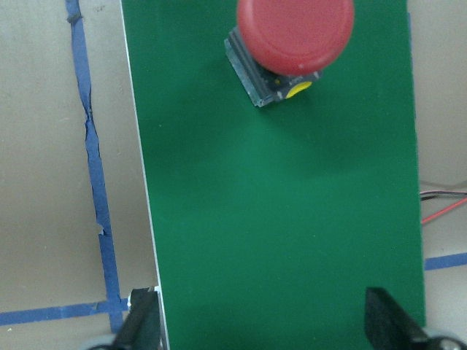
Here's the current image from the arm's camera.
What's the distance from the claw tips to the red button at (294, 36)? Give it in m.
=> Estimated at 0.114 meters.
